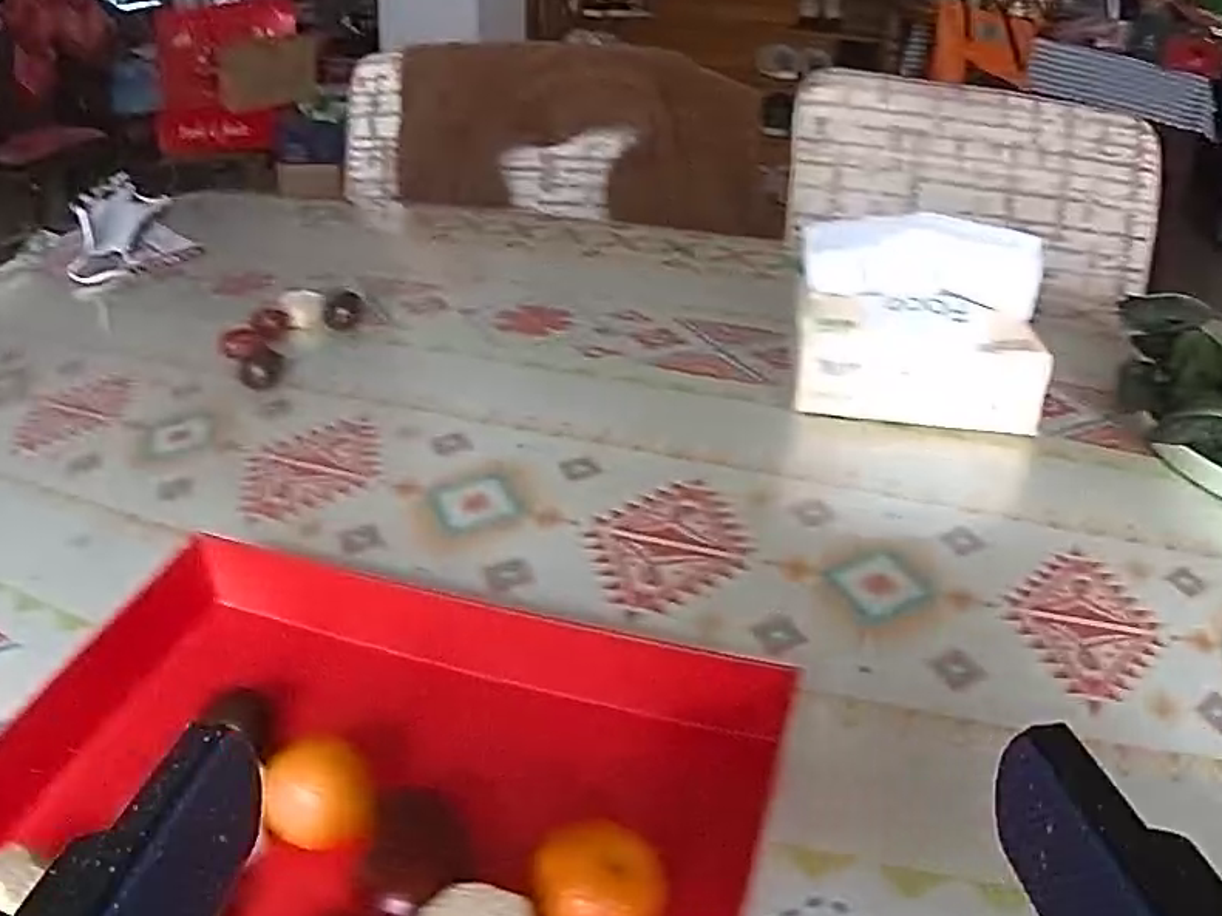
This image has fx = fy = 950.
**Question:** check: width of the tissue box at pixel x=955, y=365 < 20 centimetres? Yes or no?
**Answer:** yes

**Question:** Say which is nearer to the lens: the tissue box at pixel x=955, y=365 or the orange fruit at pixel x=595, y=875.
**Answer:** orange fruit

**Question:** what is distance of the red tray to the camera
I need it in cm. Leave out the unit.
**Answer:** 31.8

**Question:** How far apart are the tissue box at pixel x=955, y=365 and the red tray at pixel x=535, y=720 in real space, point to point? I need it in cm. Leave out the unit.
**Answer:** 29.8

